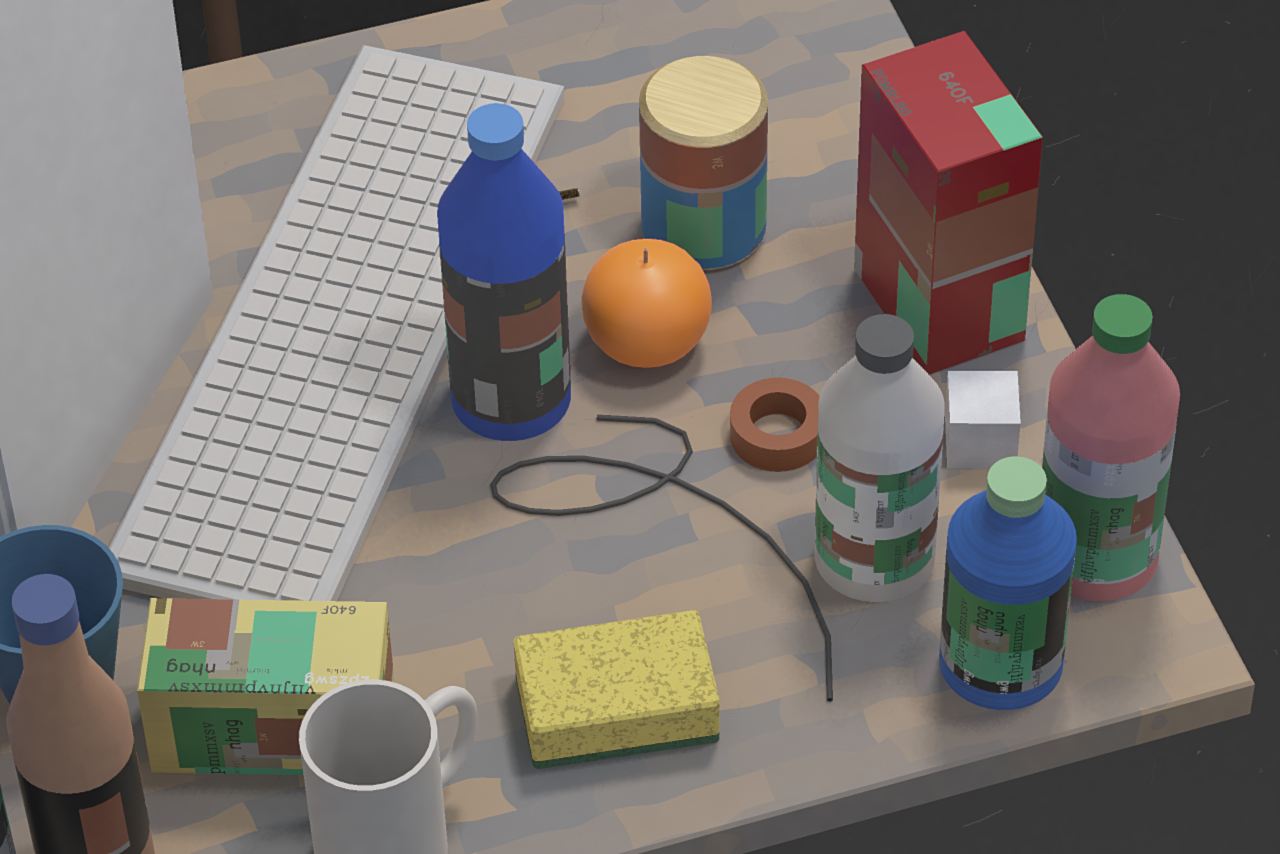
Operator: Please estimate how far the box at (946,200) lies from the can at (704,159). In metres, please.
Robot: Close to 0.16m.
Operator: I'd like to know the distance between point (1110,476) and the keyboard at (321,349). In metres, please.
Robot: About 0.47m.
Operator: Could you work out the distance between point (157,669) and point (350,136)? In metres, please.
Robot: I'd say 0.45m.
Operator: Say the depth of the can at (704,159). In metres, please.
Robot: The camera is 2.28m from the can at (704,159).
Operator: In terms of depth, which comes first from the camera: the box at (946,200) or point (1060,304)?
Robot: The box at (946,200) is nearer the lens.
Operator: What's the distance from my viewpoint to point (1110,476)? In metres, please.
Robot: 2.11m.
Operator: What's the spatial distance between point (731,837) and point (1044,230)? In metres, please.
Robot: They're about 1.58m apart.
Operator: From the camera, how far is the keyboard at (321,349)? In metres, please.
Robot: The keyboard at (321,349) sits about 2.30m away.
